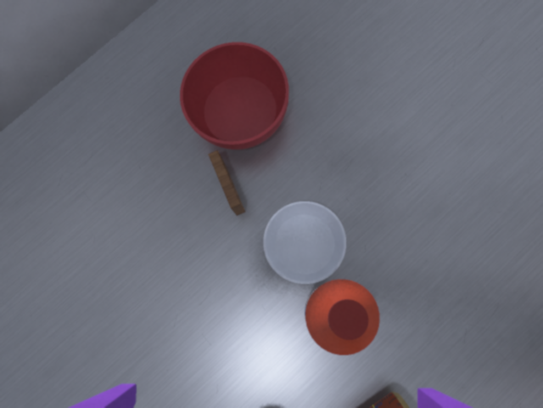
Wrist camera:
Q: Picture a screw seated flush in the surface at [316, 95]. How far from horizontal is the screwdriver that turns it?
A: 90 deg
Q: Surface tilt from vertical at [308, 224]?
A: 90 deg
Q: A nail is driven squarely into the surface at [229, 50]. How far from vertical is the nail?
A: 85 deg
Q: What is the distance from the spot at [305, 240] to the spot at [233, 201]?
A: 10.0 cm
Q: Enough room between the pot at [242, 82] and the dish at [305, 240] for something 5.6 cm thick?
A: Yes
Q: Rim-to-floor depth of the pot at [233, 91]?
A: 5.2 cm
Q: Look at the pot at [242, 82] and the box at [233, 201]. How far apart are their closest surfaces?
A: 0.6 cm
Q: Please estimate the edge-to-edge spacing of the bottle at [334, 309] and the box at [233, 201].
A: 12.4 cm
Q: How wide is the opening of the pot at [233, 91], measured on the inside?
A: 12.0 cm
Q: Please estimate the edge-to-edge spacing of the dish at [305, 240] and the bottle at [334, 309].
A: 0.5 cm
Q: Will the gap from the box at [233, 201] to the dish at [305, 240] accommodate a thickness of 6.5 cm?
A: No
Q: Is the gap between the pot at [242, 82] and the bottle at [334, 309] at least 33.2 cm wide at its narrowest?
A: No
